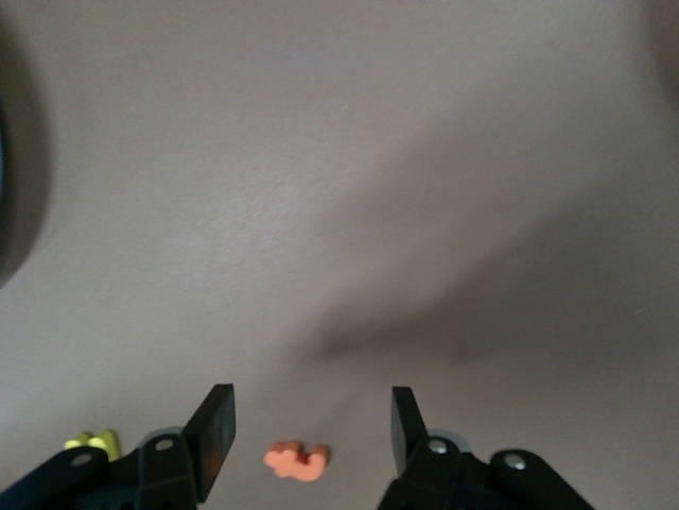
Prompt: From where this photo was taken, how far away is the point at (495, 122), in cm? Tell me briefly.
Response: The point at (495, 122) is at a depth of 18.5 cm.

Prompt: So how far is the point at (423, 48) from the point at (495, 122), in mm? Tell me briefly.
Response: The 3D distance between the point at (423, 48) and the point at (495, 122) comes to 47 mm.

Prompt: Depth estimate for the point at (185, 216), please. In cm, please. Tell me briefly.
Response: The distance between the lens and the point at (185, 216) is 20.8 cm.

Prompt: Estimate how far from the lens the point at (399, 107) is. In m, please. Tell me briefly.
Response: From the viewpoint of this photo, the point at (399, 107) is 0.189 m away.

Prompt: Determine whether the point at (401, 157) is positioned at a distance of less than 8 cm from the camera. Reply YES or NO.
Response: NO

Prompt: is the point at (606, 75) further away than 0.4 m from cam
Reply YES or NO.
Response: NO

